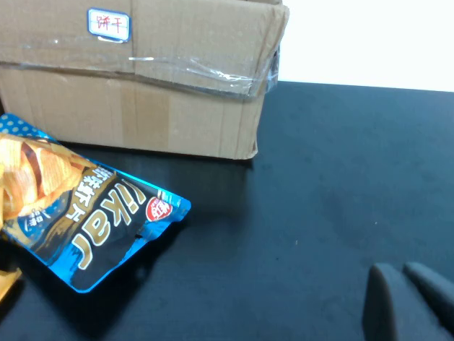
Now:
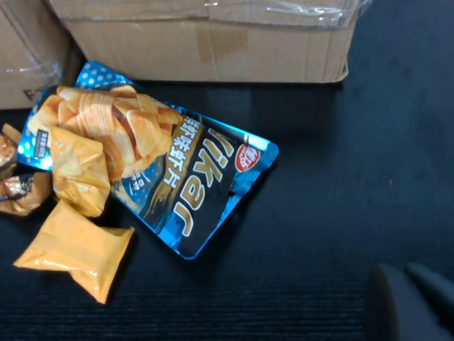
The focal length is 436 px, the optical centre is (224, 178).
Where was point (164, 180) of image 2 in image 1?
[67, 215]
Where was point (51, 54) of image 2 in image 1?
out of view
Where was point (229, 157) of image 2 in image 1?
[140, 204]
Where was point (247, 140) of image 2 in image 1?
[160, 196]
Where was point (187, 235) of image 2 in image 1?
[83, 268]
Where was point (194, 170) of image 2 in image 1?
[101, 205]
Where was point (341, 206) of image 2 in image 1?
[249, 261]
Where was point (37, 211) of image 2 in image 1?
out of view
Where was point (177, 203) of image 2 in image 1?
[78, 234]
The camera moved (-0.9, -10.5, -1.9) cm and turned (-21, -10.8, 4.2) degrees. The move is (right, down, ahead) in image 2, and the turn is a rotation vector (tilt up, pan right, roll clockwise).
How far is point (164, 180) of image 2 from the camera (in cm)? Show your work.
Match in image 1: (67, 215)
Lens distortion: small
Without the rotation = (67, 215) rotated by (21, 10.8, -4.2) degrees = (149, 62)
Shift in y = 62 − 180 = -118 px
Pixels from centre = 62 − 178 = -116 px
Depth = (focal length × move down − pixels from centre × move ahead) / shift = (436 × (-10.5) − (-116) × (-1.9)) / (-118) = (-4578 − 220.4) / (-118) = -4798.4 / (-118) = 40.7 cm
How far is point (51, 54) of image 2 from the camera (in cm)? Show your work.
Match in image 1: out of view, so can't triangulate
Depth ≈ 45.1 cm
